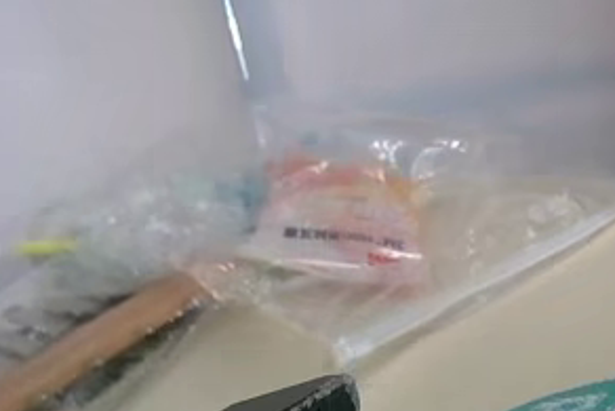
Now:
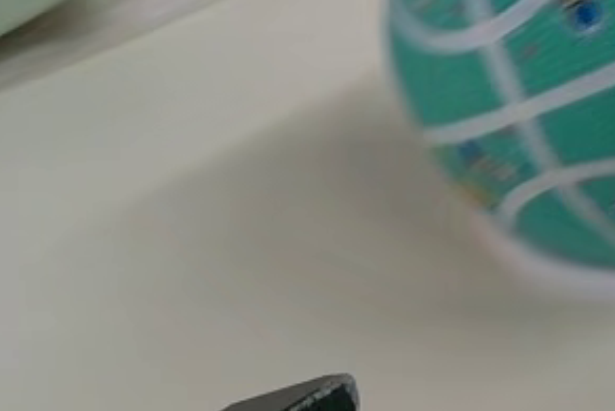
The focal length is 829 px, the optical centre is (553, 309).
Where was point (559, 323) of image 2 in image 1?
out of view
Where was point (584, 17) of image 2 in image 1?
out of view
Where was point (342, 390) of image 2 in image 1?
on the gripper
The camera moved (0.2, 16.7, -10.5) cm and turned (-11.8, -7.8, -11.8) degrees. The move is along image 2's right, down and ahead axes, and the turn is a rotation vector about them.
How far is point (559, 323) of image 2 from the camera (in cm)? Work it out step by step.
Same point in image 1: out of view, so can't triangulate
Depth ≈ 28.4 cm
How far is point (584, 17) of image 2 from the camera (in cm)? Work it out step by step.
Same point in image 1: out of view, so can't triangulate
Depth ≈ 21.5 cm
